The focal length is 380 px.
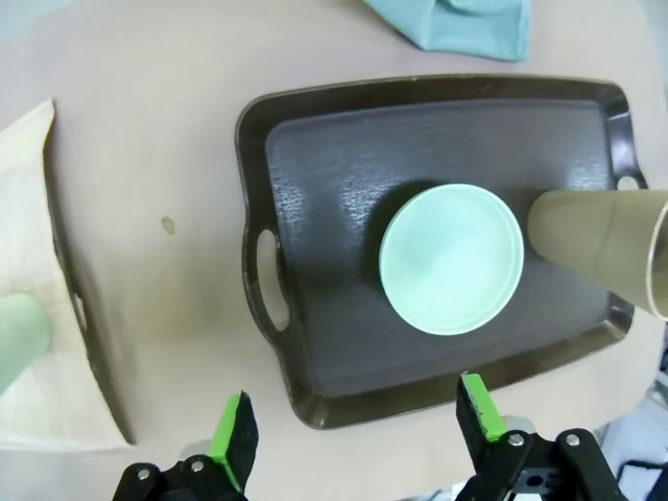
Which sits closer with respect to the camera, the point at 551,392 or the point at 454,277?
the point at 454,277

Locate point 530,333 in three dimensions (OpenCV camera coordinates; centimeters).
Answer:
(22.5, 8.3, 37.3)

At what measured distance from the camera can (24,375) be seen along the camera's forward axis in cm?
26.7

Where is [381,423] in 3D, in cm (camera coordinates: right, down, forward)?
(5.6, 17.1, 36.6)

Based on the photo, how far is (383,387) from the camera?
350mm

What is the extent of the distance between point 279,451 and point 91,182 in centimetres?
30.8

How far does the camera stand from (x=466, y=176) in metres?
0.319

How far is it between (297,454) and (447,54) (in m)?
0.414

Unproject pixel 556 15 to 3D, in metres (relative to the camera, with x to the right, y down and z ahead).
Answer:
(0.257, -0.273, 0.305)

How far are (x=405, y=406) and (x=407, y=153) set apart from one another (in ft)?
0.753

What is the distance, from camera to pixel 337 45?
276 millimetres

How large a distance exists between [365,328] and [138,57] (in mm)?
302

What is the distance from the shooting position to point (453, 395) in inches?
13.41

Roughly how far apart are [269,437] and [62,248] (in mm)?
262

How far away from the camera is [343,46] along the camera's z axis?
0.277 meters

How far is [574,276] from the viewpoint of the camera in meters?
0.371

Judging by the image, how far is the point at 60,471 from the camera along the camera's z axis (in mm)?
311

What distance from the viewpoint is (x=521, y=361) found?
14.35 inches

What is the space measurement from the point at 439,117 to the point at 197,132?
201 millimetres

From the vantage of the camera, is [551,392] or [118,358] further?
[551,392]
